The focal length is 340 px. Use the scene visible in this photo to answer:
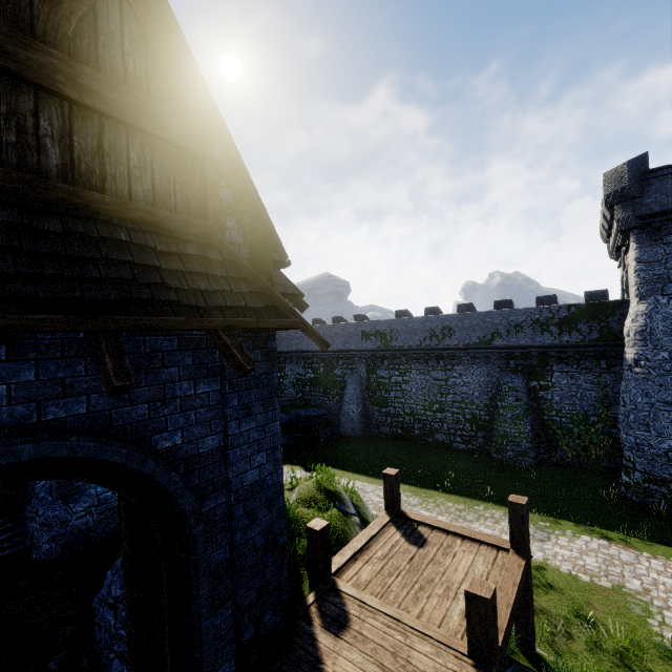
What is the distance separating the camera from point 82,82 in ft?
10.9

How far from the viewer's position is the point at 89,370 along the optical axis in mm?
3303

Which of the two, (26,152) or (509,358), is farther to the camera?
(509,358)

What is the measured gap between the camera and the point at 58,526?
9.16m

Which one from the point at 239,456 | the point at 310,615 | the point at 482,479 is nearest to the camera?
the point at 239,456

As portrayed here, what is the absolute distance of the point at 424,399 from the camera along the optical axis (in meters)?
27.5

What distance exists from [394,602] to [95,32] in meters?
9.00

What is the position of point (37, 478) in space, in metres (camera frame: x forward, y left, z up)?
(3.00, 2.67, -1.27)

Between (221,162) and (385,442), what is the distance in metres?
26.3

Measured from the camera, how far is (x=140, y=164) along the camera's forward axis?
3812mm

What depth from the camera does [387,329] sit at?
2880cm

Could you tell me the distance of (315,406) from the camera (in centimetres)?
3111

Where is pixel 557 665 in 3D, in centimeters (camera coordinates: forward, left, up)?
(629, -413, -616)

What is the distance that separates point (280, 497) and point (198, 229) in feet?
13.2

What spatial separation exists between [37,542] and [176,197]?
35.4 ft

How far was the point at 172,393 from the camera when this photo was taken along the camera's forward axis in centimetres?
394

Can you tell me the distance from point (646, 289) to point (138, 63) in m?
22.2

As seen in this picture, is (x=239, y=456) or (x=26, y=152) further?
(x=239, y=456)

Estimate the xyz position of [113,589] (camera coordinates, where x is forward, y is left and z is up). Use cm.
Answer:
(609, 403, -460)

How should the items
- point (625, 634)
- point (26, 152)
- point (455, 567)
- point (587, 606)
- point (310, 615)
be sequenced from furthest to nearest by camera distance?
point (587, 606) > point (625, 634) > point (455, 567) > point (310, 615) > point (26, 152)

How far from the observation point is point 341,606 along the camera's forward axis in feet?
18.8

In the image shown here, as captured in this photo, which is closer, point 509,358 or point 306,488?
point 306,488

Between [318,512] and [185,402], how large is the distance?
20.5 feet
